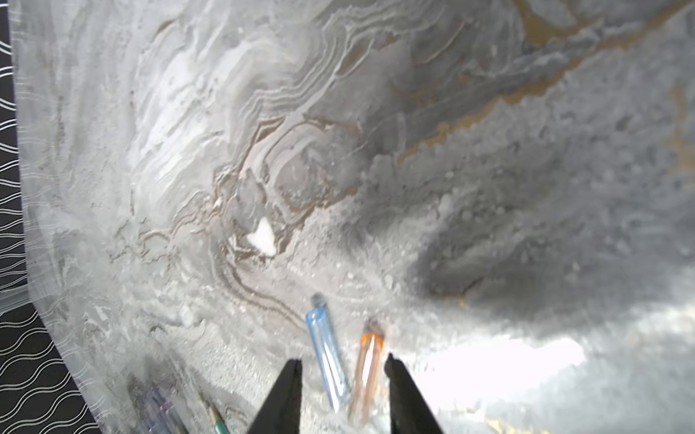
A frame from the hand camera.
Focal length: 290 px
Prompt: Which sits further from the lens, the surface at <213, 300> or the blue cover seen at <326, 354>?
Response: The surface at <213, 300>

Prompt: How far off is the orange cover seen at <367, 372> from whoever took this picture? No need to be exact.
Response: 14 centimeters

